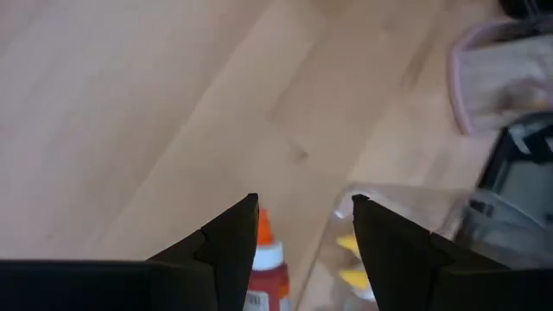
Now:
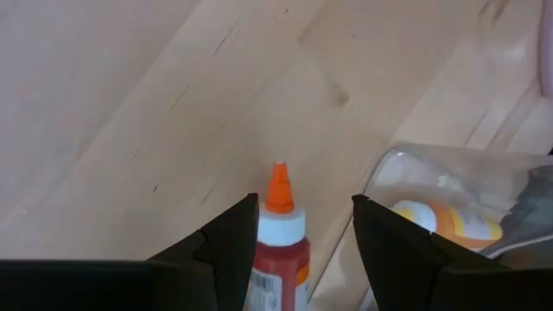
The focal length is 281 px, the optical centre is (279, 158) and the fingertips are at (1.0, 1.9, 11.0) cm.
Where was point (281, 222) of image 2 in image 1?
[264, 251]
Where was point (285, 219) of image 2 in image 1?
[267, 249]
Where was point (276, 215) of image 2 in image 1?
[259, 248]
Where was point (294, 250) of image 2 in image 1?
[276, 272]
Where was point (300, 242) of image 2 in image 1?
[280, 266]
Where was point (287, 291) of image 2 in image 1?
[273, 303]
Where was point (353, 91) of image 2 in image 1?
[311, 149]
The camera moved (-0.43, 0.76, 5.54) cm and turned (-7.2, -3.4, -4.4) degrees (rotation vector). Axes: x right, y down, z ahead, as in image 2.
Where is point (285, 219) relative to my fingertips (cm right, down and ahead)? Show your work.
Match in image 1: (267, 249)
Lens distortion: small
Corrected for the turn = (267, 249) rotated by (7.2, 3.4, 4.4) degrees = (278, 211)
Parallax in y = 211 - 219 = -8 px, too small to triangulate
Depth ≈ 13.8 cm
Right of the camera = (x - centre x) × depth / focal length = (285 - 279) × 13.8 / 281 = 0.3 cm
Down from the camera = (y - centre y) × depth / focal length = (219 - 158) × 13.8 / 281 = 3.0 cm
Offset = (right, down, depth) - fingertips = (0.3, 3.0, 13.8) - (1.0, 1.9, 11.0) = (-0.7, 1.1, 2.8) cm
If I closed now, would that point be between the fingertips? no
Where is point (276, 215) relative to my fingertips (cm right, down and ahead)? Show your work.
Match in image 1: (259, 248)
Lens distortion: small
Corrected for the turn = (259, 248) rotated by (7.2, 3.4, 4.4) degrees = (271, 209)
Parallax in y = 209 - 215 = -6 px, too small to triangulate
Depth ≈ 14.0 cm
Right of the camera = (x - centre x) × depth / focal length = (276 - 279) × 14.0 / 281 = -0.1 cm
Down from the camera = (y - centre y) × depth / focal length = (215 - 158) × 14.0 / 281 = 2.8 cm
Offset = (right, down, depth) - fingertips = (-0.1, 2.8, 14.0) - (1.0, 1.9, 11.0) = (-1.1, 0.9, 3.0) cm
If I closed now, would that point be between the fingertips? no
